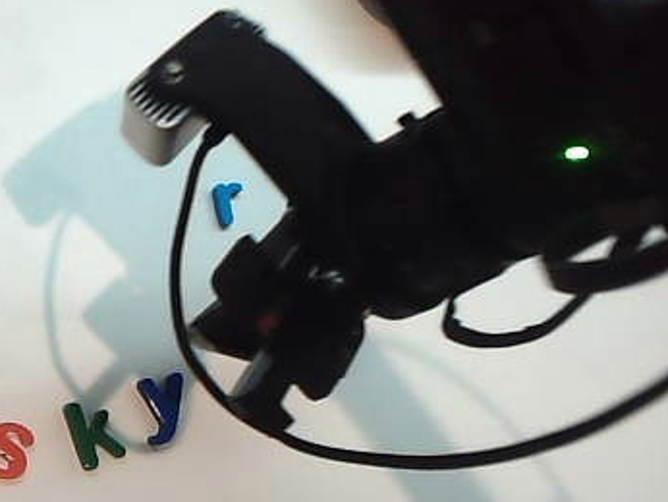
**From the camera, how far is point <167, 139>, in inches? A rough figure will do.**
11 inches

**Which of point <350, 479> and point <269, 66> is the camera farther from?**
Point <350, 479>

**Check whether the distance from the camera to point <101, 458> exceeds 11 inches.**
Yes

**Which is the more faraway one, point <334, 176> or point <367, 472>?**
Point <367, 472>

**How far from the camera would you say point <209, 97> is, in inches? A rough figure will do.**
11 inches

